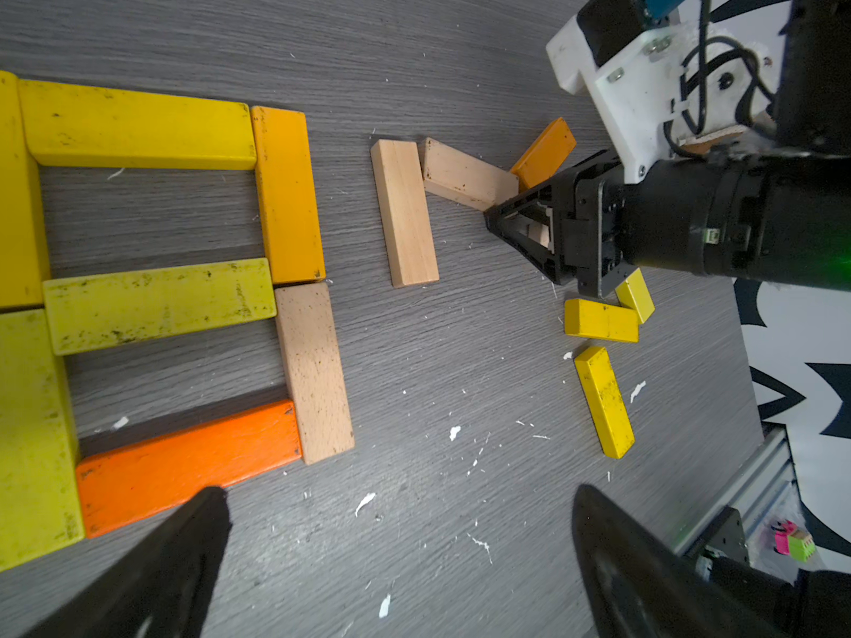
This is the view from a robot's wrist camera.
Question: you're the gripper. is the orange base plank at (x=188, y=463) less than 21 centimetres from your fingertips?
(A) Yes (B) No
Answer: (A)

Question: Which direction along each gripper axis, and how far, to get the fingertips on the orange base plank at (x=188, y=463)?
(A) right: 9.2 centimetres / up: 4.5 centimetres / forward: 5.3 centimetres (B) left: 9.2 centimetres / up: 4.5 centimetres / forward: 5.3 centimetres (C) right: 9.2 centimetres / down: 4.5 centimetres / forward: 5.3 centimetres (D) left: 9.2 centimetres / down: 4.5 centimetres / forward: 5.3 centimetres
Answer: (D)

